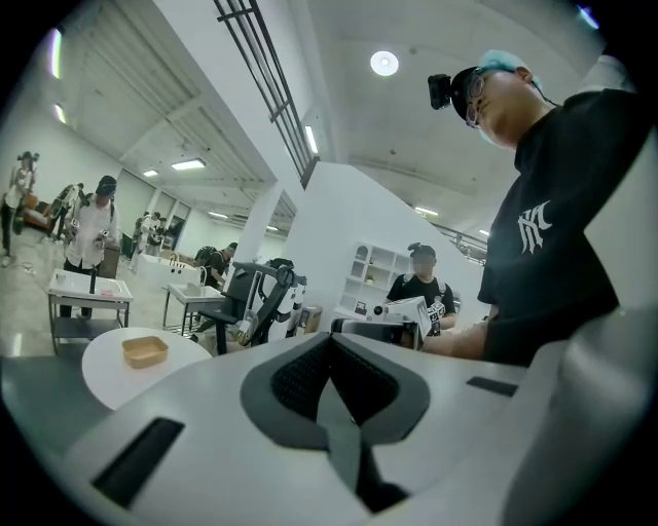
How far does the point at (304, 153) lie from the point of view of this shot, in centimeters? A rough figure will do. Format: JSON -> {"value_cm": 288}
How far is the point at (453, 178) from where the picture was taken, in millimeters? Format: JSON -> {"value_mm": 4006}
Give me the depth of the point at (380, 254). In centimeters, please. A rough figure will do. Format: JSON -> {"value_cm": 248}
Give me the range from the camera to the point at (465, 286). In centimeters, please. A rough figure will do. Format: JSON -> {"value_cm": 229}
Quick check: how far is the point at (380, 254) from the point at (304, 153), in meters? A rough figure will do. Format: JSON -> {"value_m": 2.57}
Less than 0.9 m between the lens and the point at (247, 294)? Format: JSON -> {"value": false}
